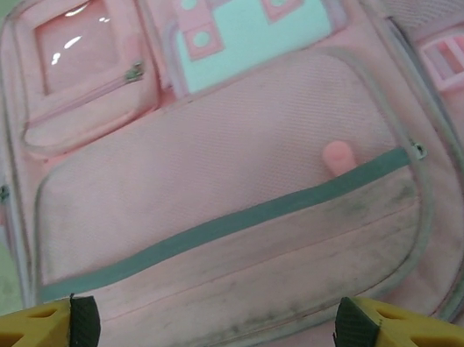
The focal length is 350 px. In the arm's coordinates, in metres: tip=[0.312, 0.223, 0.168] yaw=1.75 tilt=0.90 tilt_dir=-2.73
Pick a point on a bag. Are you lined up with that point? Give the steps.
Bag: pixel (222, 158)
Spot straight below the gripper: (260, 321)
Error right in the image ≈ -0.018 m
Error up in the image ≈ 0.088 m
Image right, in the arm's axes = (cos(yaw), sin(yaw)) = (cos(1.75), sin(1.75)) = (-0.178, 0.984)
Image up, in the arm's axes = (-sin(yaw), cos(yaw)) = (-0.984, -0.178)
Move = error right × image right + error up × image up = -0.018 × (-0.178, 0.984) + 0.088 × (-0.984, -0.178) = (-0.083, -0.033) m
New position = tip + move = (0.312, 0.223) + (-0.083, -0.033) = (0.229, 0.190) m
Distance to move = √((-0.083)² + (-0.033)²) = 0.089 m
Lined up (within 0.02 m)? 0.089 ≥ 0.02, so no
